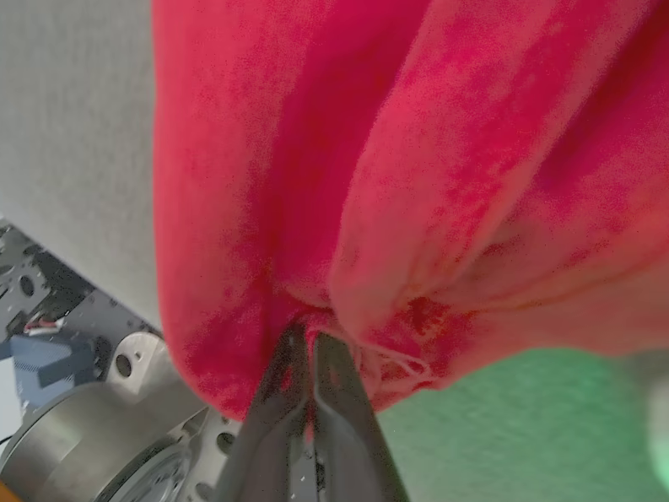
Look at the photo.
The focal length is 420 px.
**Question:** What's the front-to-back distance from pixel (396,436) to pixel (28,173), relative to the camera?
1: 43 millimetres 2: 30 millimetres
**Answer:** 2

